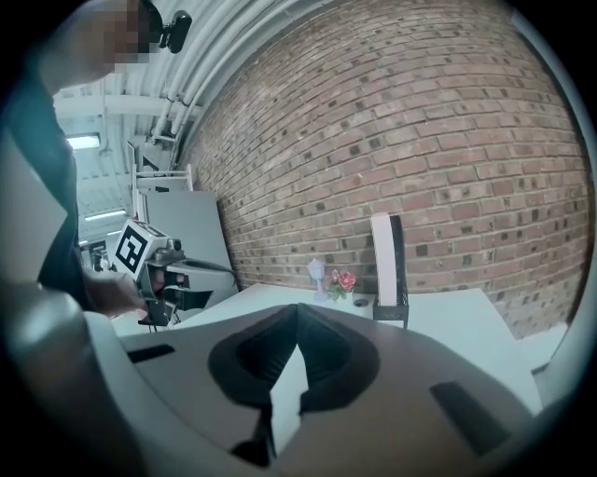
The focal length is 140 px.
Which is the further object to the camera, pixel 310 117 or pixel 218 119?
pixel 218 119

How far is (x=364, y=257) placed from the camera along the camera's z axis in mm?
531

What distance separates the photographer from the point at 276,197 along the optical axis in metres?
0.718

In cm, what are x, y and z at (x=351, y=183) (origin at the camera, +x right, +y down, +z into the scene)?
(20.2, -20.8, 50.0)

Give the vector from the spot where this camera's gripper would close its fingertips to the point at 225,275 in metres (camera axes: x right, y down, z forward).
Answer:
(-0.106, 0.006, 0.094)

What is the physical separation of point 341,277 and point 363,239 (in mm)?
170

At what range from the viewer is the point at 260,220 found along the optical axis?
2.696 ft

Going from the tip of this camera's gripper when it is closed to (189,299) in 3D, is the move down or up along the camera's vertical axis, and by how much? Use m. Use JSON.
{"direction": "down", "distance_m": 0.057}

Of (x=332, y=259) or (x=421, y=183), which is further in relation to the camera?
(x=332, y=259)

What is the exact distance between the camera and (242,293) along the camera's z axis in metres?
0.847

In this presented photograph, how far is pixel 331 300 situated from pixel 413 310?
32.0cm

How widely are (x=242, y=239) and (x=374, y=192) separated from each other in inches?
34.00

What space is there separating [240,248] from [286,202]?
56.3 centimetres

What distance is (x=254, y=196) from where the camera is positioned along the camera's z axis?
2.670 feet

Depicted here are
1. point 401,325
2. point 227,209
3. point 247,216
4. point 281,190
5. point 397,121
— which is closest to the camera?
point 401,325

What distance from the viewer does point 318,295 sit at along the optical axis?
1.956 ft

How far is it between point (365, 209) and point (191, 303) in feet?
1.881

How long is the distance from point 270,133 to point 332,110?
35.4 centimetres

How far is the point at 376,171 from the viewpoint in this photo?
1.443 feet

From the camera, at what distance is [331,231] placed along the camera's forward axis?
0.589m

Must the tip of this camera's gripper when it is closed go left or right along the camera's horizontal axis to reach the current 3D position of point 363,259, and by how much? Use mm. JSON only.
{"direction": "right", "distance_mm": 269}

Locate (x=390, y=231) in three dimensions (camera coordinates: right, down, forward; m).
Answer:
(0.183, -0.012, 0.251)

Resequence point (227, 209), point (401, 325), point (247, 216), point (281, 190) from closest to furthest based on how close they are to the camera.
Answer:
1. point (401, 325)
2. point (281, 190)
3. point (247, 216)
4. point (227, 209)

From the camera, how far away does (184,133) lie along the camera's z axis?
1.341m

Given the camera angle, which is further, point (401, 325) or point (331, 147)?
point (331, 147)

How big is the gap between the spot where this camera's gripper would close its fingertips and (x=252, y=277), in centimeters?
98.7

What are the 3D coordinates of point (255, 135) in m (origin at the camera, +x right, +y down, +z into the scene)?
(-0.257, -0.609, 0.713)
